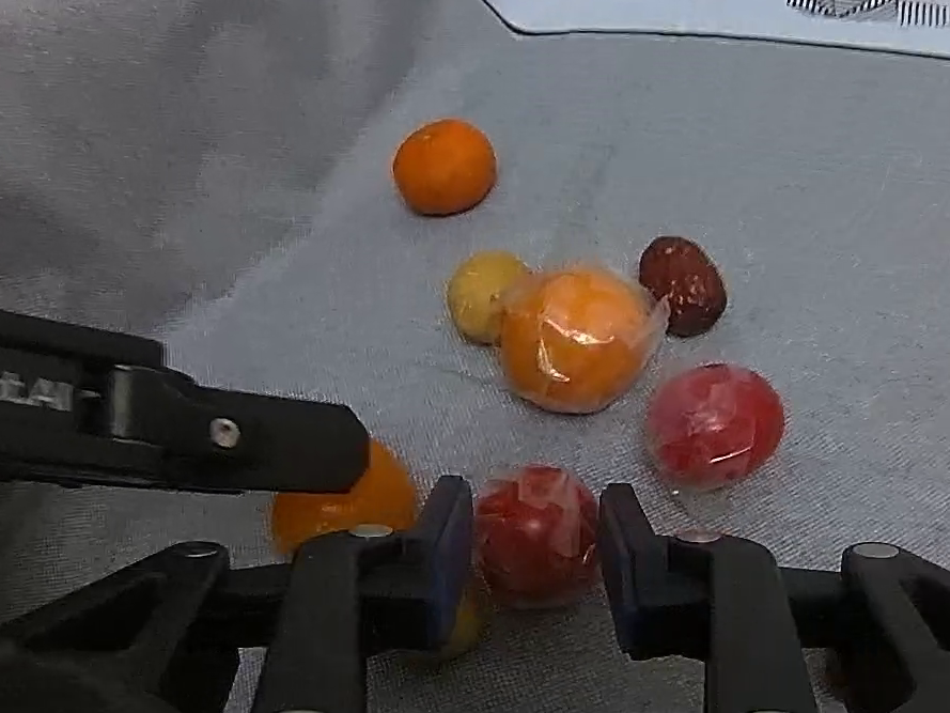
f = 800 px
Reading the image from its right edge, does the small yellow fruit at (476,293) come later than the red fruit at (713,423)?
yes
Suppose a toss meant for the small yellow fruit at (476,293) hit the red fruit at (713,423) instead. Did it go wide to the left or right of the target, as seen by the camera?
right
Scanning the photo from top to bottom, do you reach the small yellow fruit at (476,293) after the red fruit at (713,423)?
no
